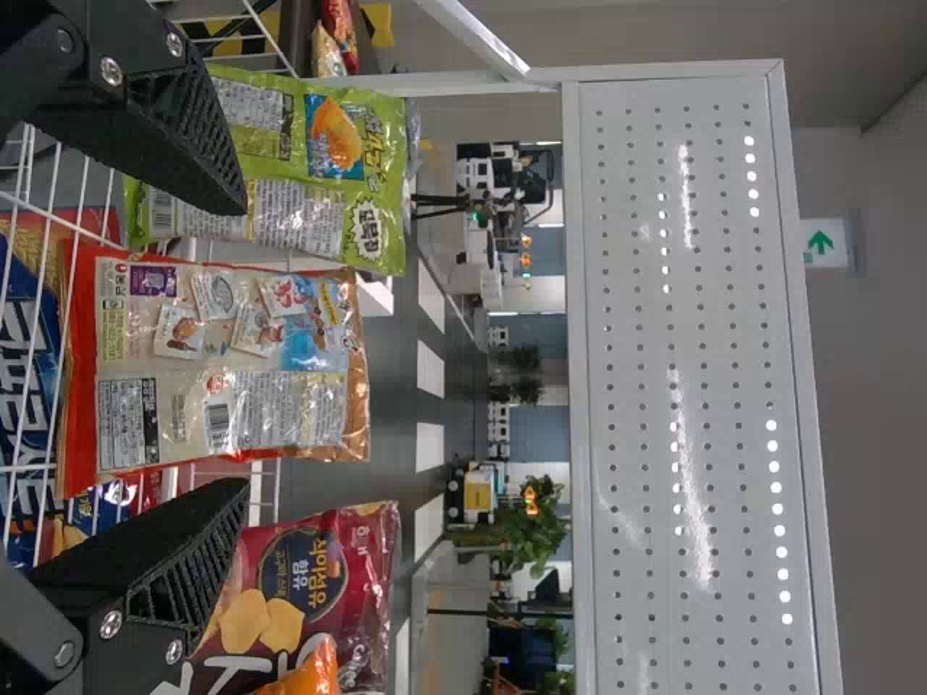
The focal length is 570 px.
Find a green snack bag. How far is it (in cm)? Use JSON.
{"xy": [320, 148], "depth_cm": 47.5}
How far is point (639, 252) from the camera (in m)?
0.471
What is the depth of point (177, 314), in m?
0.403
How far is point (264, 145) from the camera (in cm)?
45.5
